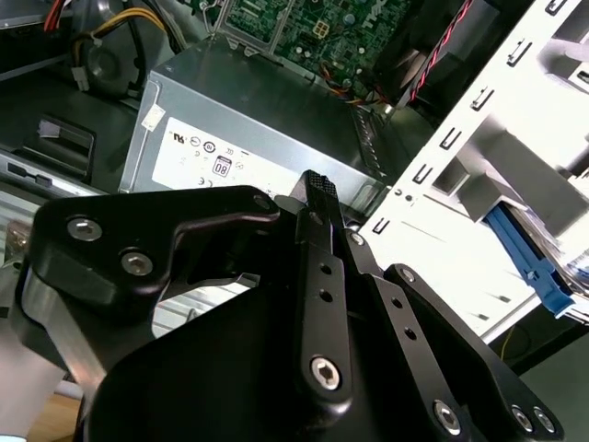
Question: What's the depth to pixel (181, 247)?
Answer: 3.5 in

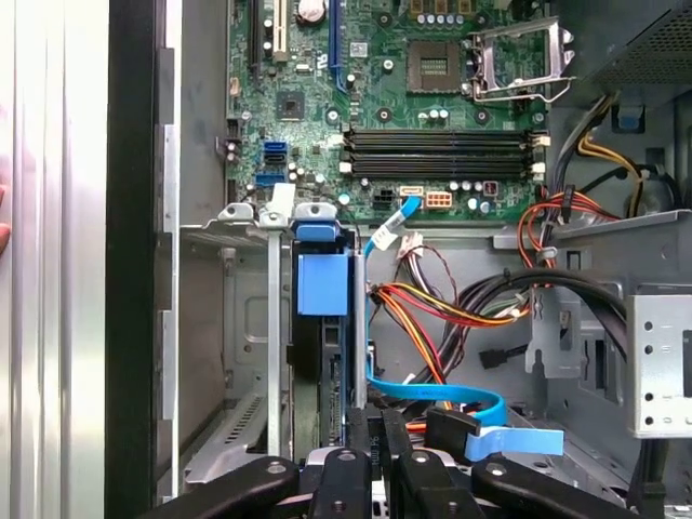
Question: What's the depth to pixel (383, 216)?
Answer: 12.9 in

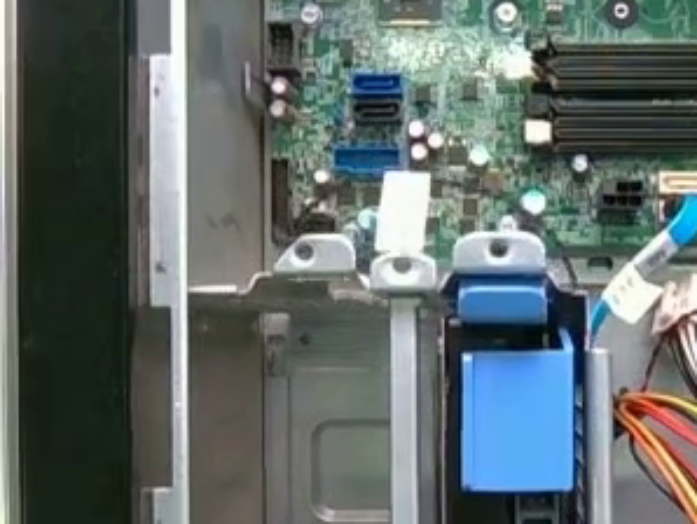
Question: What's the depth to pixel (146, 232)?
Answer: 6.7 in

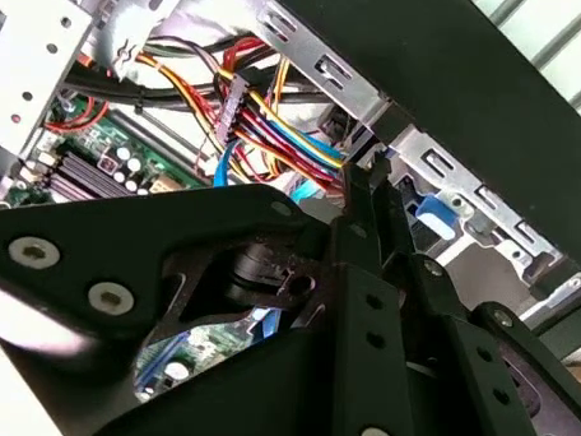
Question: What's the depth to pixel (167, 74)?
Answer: 10.6 in

